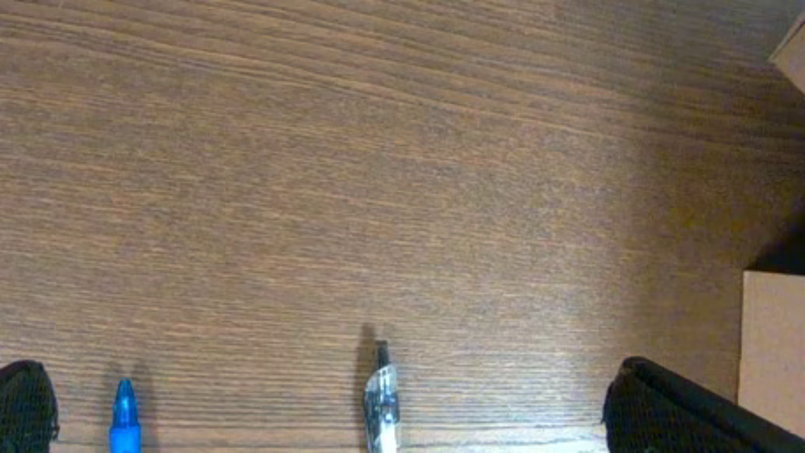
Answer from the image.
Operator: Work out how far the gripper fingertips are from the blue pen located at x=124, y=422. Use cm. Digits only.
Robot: 15.3
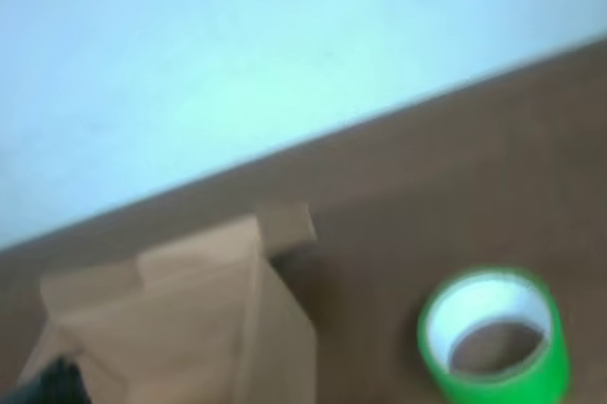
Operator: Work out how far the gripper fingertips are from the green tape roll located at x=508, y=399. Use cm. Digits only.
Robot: 25.4
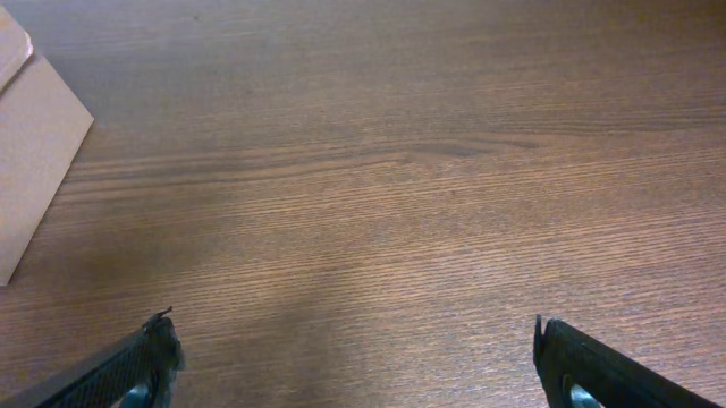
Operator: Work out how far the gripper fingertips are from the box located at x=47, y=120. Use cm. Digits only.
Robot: 25.9
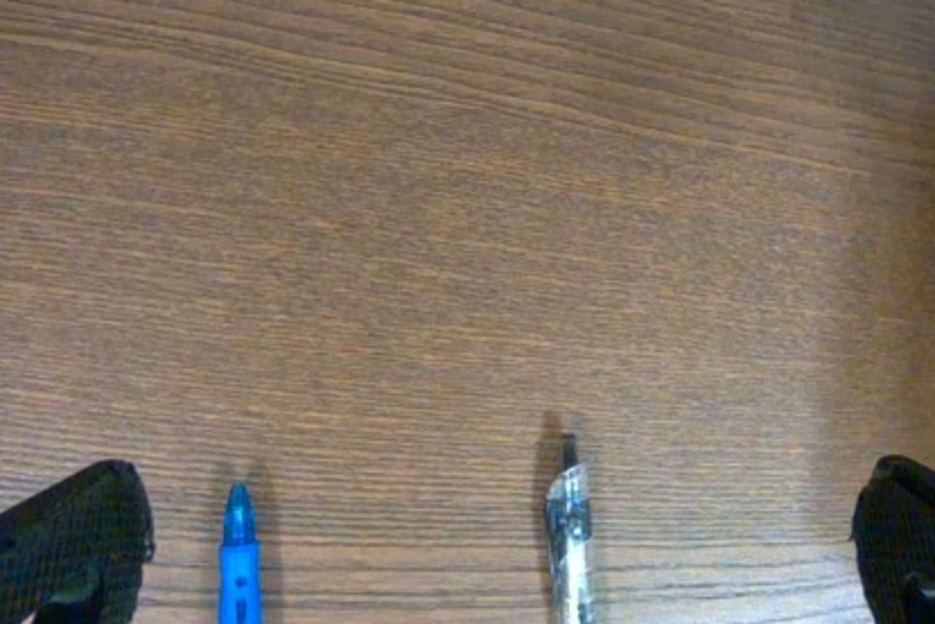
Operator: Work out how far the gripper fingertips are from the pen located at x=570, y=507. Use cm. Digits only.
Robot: 15.3
